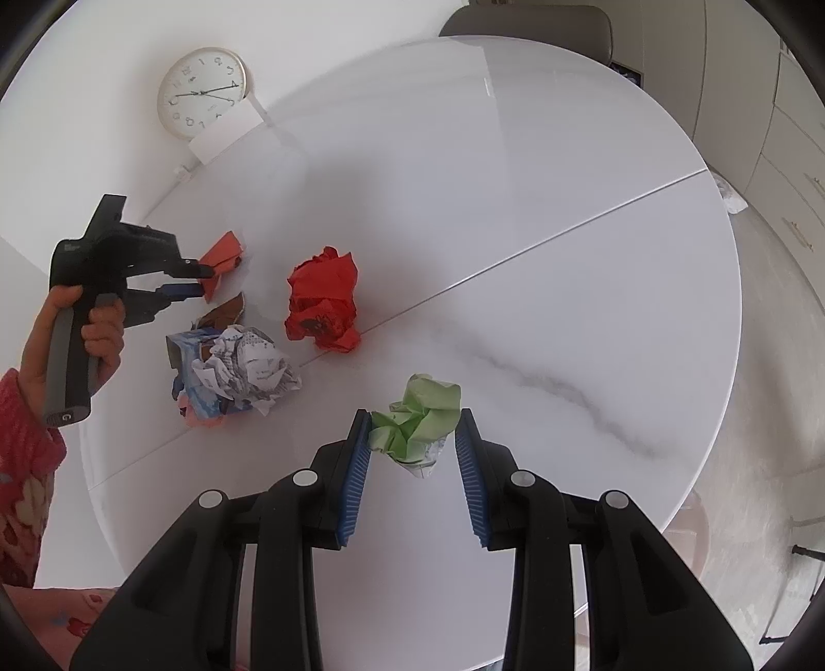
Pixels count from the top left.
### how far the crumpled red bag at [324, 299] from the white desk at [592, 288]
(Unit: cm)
Around 17.1 cm

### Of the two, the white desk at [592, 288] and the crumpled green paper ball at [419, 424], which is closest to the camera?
The crumpled green paper ball

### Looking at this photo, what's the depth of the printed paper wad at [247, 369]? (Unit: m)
Around 0.184 m

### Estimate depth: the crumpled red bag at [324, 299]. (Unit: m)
Around 0.192 m

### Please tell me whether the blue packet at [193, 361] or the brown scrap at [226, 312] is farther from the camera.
The brown scrap

